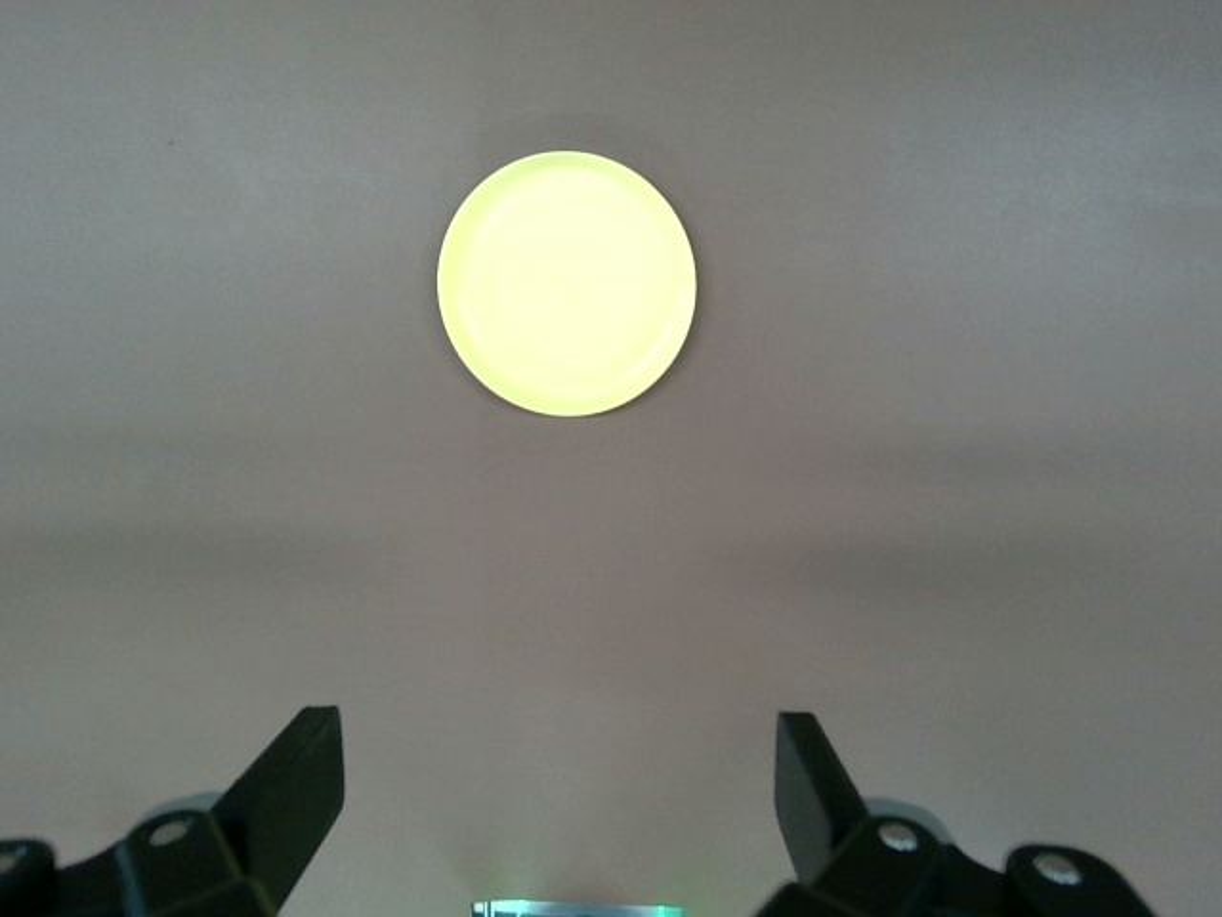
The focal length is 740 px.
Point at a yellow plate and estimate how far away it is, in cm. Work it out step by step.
Location: (568, 285)
Endpoints: (567, 151), (567, 417)
Size in pixels = 417 - 151 = 266 px
Actual size ≈ 18.8 cm
Distance = focal length * actual size / size in pixels = 740 * 18.8 / 266 = 52.3 cm
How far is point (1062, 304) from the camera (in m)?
0.541
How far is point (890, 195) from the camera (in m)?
0.526
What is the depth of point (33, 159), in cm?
53.1
